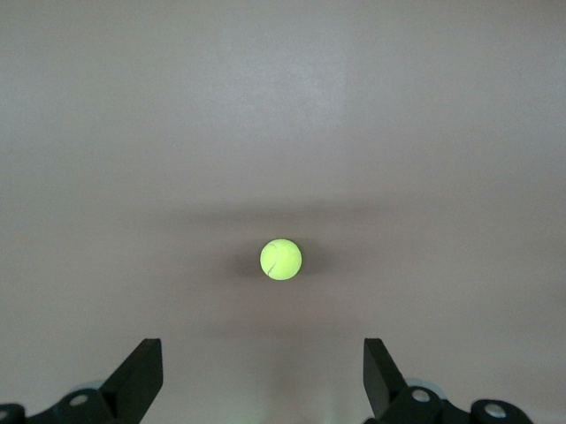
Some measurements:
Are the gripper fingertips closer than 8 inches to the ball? no
